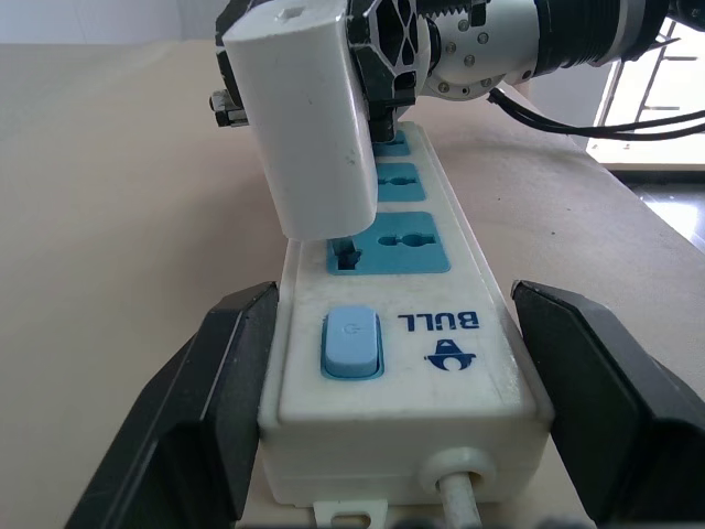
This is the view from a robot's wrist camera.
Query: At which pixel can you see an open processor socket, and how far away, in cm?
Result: I don't see an open processor socket.
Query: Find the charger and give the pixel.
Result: (315, 121)
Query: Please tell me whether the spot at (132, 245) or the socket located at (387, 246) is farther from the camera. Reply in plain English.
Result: I think the spot at (132, 245).
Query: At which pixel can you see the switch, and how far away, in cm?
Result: (349, 343), 9.2 cm
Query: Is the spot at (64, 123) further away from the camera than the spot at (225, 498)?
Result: yes
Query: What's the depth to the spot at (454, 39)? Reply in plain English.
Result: Its depth is about 21.9 cm.
